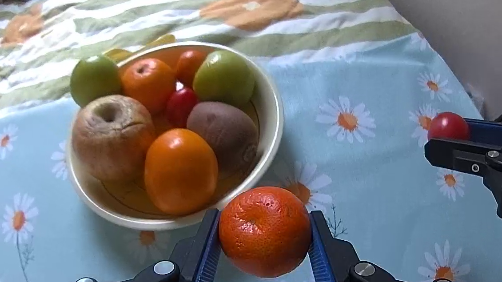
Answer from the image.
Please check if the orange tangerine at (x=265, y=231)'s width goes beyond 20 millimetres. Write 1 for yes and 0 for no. 1
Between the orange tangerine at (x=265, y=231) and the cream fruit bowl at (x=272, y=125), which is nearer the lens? The orange tangerine
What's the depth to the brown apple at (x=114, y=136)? 171 millimetres
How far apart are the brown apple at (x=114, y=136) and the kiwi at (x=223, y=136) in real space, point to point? 80 millimetres
